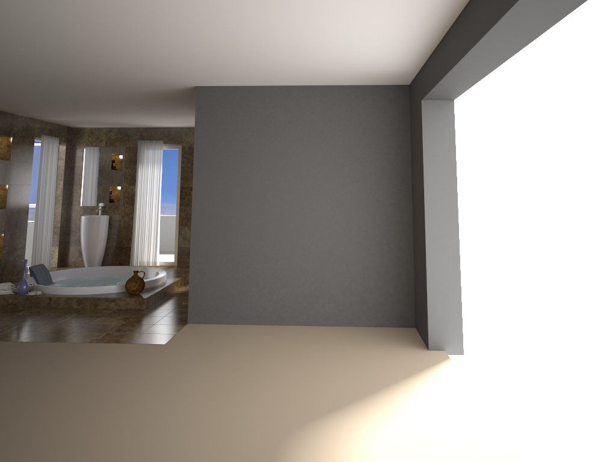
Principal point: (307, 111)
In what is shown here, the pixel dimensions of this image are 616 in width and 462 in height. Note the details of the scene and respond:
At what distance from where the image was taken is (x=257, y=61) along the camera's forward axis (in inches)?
181

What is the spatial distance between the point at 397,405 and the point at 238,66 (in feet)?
9.82

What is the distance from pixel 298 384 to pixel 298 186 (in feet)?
7.04

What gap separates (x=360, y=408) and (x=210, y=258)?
2.56 m

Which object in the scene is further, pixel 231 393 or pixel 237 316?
pixel 237 316

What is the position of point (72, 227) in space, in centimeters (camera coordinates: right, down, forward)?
(-426, 210, 940)

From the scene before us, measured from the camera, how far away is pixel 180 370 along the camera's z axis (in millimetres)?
3978

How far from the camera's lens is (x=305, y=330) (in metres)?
5.13

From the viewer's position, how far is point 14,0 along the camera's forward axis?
3.14 m

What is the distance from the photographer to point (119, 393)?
3529 millimetres

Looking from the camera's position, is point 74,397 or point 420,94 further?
point 420,94

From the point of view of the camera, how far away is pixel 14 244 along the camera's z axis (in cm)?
790

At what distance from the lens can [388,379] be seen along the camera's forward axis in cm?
381

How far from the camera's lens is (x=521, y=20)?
256 cm

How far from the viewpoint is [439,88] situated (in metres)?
4.25

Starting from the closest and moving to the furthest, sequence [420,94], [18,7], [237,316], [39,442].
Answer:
1. [39,442]
2. [18,7]
3. [420,94]
4. [237,316]

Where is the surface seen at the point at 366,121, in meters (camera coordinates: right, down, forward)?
(0.63, 0.11, 5.58)

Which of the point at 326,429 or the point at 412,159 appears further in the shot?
the point at 412,159

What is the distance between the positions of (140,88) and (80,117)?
9.70ft

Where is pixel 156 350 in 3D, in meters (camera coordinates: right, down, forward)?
(-1.31, 2.06, 4.48)

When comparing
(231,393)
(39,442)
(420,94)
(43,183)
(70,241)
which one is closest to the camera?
(39,442)

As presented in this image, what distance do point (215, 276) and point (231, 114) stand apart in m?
1.71

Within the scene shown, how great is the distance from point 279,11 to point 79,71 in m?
2.70
